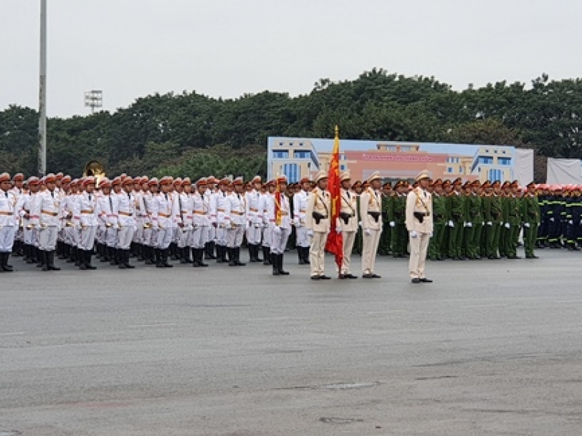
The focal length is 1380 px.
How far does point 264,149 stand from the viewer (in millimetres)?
78936

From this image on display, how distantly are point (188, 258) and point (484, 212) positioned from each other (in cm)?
789

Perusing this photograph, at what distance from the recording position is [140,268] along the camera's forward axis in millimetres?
28144

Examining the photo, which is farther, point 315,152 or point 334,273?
point 315,152

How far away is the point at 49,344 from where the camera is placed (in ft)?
44.1

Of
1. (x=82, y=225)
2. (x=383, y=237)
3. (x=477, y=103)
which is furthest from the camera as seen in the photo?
(x=477, y=103)

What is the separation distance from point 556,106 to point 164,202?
49.8m

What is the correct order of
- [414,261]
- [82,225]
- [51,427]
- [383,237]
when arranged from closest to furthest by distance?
[51,427] → [414,261] → [82,225] → [383,237]

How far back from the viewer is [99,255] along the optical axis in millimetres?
31192

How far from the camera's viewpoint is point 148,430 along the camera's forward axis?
8855 mm

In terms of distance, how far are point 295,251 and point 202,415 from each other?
27.6 m

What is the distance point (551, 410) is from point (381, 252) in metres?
26.4

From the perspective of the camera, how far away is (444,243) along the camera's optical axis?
3383 cm

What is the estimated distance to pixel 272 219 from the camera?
95.4 ft

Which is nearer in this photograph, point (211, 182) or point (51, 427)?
point (51, 427)

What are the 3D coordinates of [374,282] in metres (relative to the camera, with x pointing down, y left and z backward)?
(1.11, -1.44, -23.69)

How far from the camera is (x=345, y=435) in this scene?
8.73 meters

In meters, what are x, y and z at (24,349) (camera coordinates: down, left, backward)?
(1.23, 2.49, -12.97)

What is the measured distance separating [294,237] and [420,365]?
79.4 feet

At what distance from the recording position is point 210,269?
2781 centimetres

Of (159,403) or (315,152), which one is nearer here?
(159,403)

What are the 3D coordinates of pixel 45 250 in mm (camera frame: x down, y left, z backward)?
(636, 4851, -27487)

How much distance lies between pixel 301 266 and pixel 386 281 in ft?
18.0
